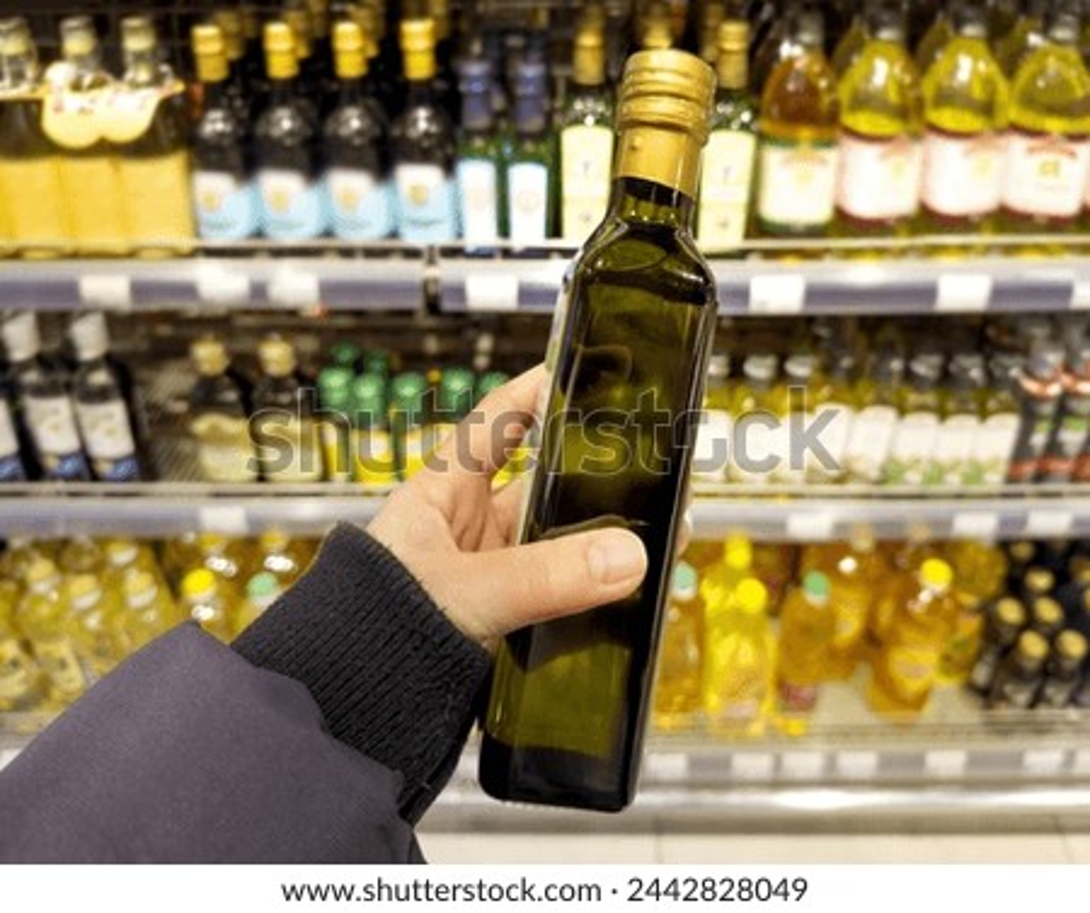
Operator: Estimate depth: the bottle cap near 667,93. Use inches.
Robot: Roughly 22.0 inches.
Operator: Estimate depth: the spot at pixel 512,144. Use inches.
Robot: Roughly 36.5 inches.
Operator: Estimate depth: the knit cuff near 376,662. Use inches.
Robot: Roughly 24.6 inches.
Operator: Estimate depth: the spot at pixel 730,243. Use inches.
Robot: Roughly 36.1 inches.
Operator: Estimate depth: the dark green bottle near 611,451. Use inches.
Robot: Roughly 24.4 inches.
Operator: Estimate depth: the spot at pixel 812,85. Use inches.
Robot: Roughly 36.6 inches.
